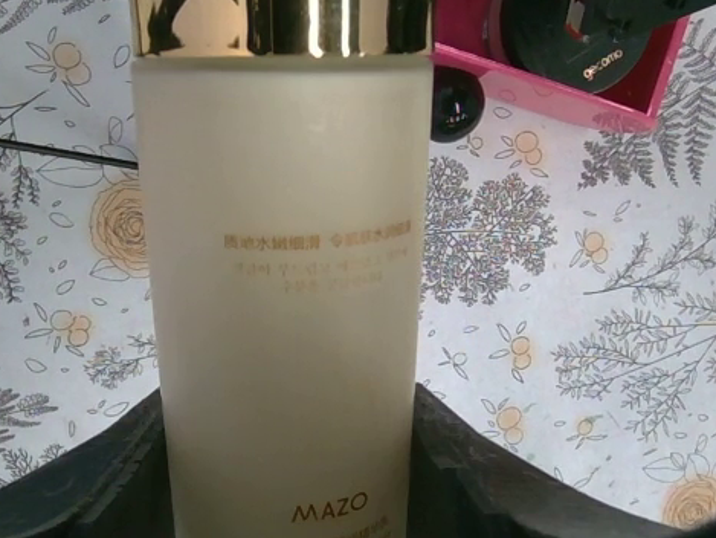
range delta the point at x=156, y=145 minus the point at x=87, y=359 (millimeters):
-188
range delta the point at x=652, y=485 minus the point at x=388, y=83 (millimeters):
267
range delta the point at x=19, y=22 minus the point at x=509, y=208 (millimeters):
-61
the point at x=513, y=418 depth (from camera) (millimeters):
328
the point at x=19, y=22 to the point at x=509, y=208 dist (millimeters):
223
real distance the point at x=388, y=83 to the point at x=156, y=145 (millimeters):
31
